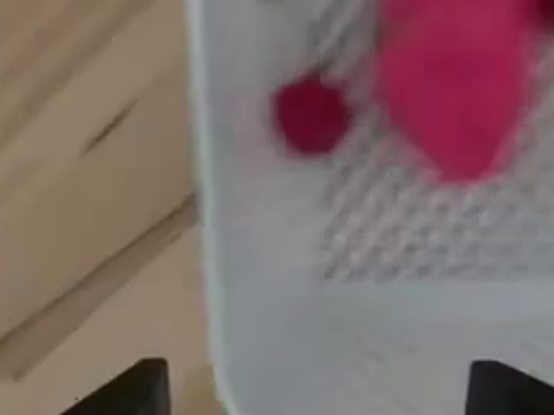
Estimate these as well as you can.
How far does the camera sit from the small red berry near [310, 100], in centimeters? The camera is 22.7 cm from the small red berry near [310, 100].
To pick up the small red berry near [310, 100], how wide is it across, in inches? Roughly 0.9 in.
